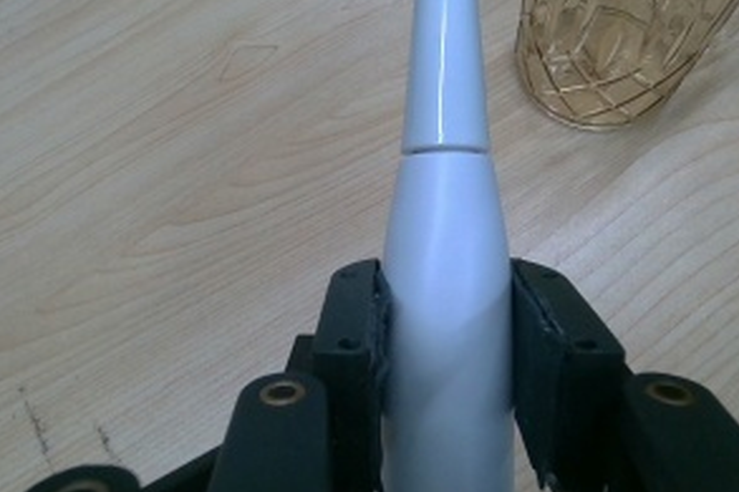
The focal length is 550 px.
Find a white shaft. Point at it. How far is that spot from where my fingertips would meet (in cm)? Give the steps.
Where the fingertips would meet: at (435, 311), depth ≈ 11.4 cm
White shaft: at (442, 97), depth ≈ 9.2 cm
Forward = object depth − fingertip depth = 9.2 − 11.4 = -2.2 cm
Right of the fingertips ≈ -0.1 cm
Down from the fingertips ≈ -3.8 cm
Distance = √(forward² + right² + down²) = √((-2.2)² + (-0.1)² + (-3.8)²) = 4.4 cm
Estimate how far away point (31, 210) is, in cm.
23.9
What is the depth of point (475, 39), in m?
0.10
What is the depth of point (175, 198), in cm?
23.7
